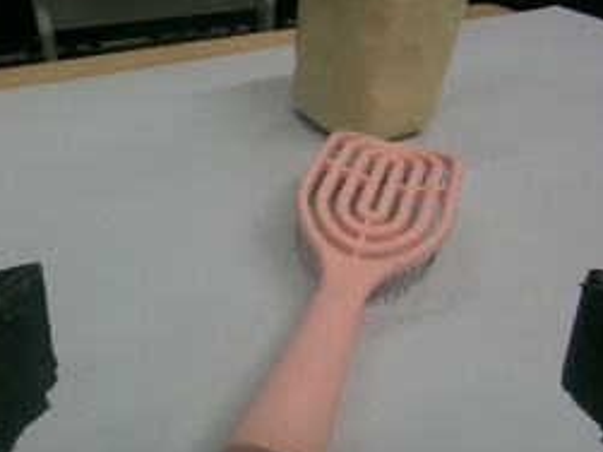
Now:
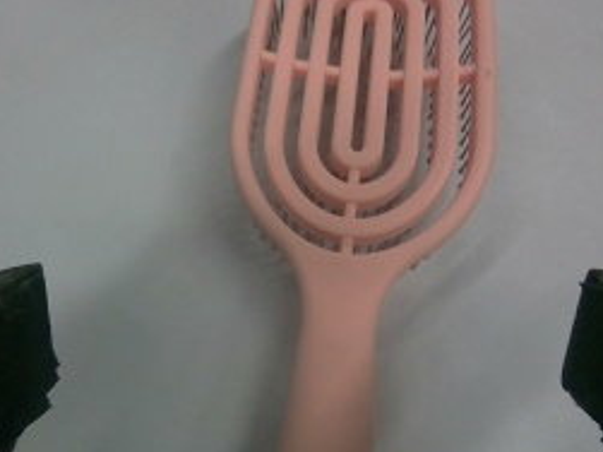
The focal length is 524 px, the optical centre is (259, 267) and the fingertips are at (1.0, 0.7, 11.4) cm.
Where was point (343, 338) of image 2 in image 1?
[345, 293]
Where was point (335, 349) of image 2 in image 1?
[338, 297]
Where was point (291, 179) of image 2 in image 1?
[330, 216]
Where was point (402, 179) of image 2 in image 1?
[396, 227]
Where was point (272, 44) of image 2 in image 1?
[333, 156]
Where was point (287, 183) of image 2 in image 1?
[327, 217]
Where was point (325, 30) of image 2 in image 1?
[364, 161]
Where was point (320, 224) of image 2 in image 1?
[343, 240]
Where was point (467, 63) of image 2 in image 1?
[442, 185]
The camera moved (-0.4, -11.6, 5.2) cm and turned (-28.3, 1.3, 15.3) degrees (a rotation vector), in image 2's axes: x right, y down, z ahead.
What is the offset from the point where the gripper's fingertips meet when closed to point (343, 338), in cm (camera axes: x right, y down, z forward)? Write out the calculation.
In image 1: (345, 293)
Lens distortion: small
Without the rotation = (345, 293) rotated by (28.3, -1.3, -15.3) degrees = (309, -5)
Parallax in y = -5 - 338 = -343 px
Pixels from centre = -5 - 267 = -272 px
Depth = (focal length × move down - pixels from centre × move ahead) / parallax = (524 × (-11.6) - (-272) × 5.2) / (-343) = (-6078.4 - (-1414.4)) / (-343) = -4664 / (-343) = 13.6 cm
Right of the camera = (x - centre x) × depth / focal length = (343 - 259) × 13.6 / 524 = 2.2 cm
Down from the camera = (y - centre y) × depth / focal length = (338 - 267) × 13.6 / 524 = 1.8 cm
From the fingertips = (right, down, depth) - fingertips = (2.2, 1.8, 13.6) - (1.0, 0.7, 11.4) = (1.2, 1.1, 2.2) cm
Between the fingers? no
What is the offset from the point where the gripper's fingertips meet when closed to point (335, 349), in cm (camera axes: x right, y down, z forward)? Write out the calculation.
In image 1: (338, 297)
Lens distortion: small
Without the rotation = (338, 297) rotated by (28.3, -1.3, -15.3) degrees = (302, 2)
Parallax in y = 2 - 349 = -347 px
Pixels from centre = 2 - 267 = -265 px
Depth = (focal length × move down - pixels from centre × move ahead) / parallax = (524 × (-11.6) - (-265) × 5.2) / (-347) = (-6078.4 - (-1378)) / (-347) = -4700.4 / (-347) = 13.5 cm
Right of the camera = (x - centre x) × depth / focal length = (335 - 259) × 13.5 / 524 = 2.0 cm
Down from the camera = (y - centre y) × depth / focal length = (349 - 267) × 13.5 / 524 = 2.1 cm
From the fingertips = (right, down, depth) - fingertips = (2.0, 2.1, 13.5) - (1.0, 0.7, 11.4) = (1.0, 1.4, 2.1) cm
Between the fingers? no
